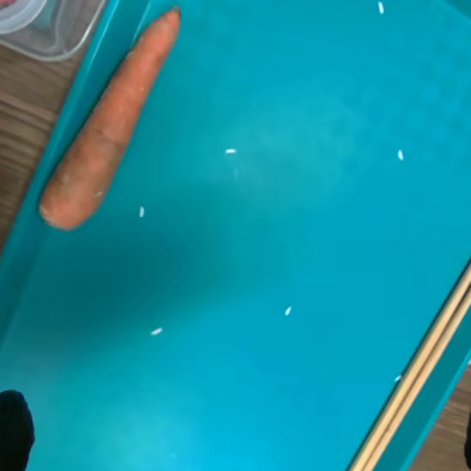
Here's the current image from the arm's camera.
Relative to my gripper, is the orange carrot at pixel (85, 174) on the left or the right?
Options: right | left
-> left
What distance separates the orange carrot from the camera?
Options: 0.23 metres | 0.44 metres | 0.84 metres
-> 0.23 metres
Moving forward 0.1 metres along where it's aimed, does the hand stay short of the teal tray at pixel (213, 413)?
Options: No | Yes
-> Yes
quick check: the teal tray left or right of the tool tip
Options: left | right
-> left
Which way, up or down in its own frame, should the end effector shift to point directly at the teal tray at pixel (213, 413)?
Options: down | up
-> down
